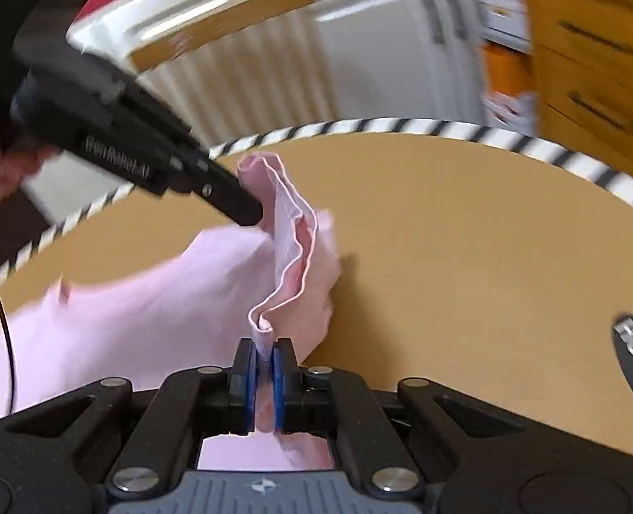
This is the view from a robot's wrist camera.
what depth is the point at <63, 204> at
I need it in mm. 1226 mm.
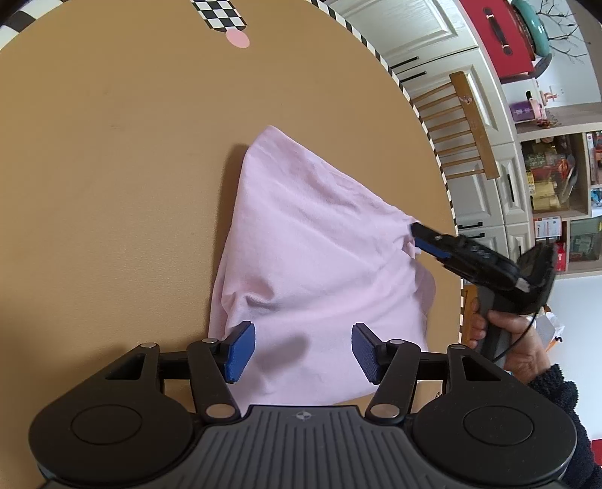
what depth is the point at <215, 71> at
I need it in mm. 136 mm.
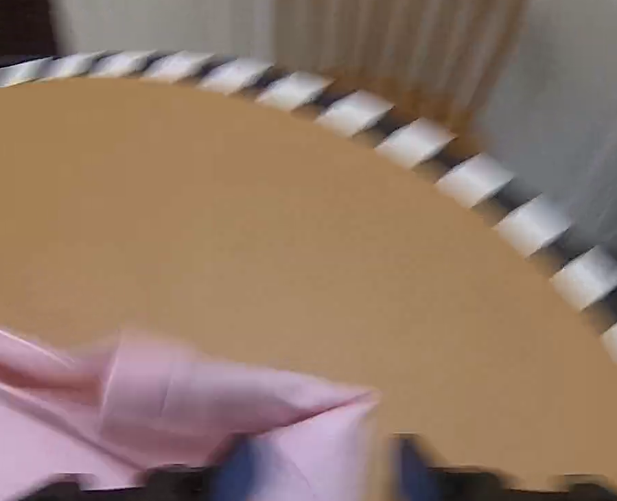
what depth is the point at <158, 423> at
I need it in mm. 158 mm.
